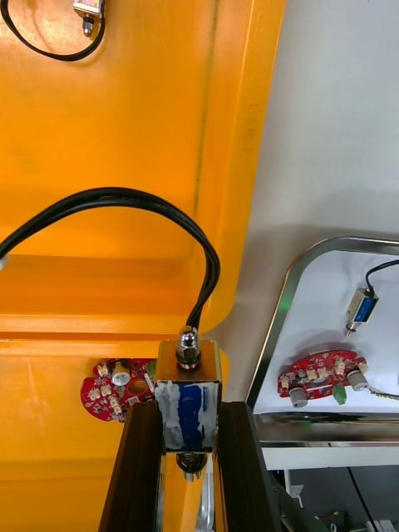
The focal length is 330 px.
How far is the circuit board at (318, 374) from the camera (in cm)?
34.2
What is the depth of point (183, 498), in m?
0.332
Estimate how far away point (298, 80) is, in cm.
21.1
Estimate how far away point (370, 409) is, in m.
0.387
